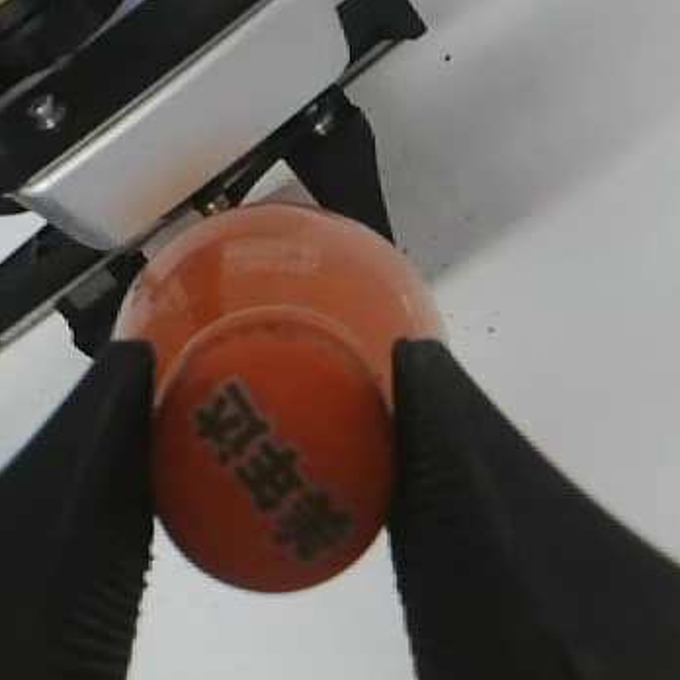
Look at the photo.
Q: The cap at pixel column 276, row 485: nearer than 3.7 cm to the end effector's fingertips? Answer yes or no.
A: yes
